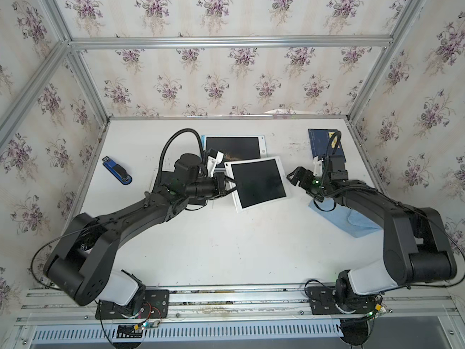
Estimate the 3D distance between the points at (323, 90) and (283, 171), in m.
0.49
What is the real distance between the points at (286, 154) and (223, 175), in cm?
46.1
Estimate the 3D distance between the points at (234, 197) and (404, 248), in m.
0.43
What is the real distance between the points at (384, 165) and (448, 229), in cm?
33.6
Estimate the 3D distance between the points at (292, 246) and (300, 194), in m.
0.21
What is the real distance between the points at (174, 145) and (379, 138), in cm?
90.2
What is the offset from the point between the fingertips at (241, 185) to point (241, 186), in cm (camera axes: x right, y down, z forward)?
-0.1, 0.3, -0.8
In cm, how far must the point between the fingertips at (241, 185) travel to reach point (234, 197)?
4.4
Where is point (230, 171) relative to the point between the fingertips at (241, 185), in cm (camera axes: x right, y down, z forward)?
-3.3, -4.2, 0.6
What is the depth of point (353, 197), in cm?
62.9
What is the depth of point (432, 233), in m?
0.46
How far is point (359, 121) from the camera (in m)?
1.24
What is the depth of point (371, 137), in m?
1.17
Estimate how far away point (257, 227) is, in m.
0.91
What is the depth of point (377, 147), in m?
1.11
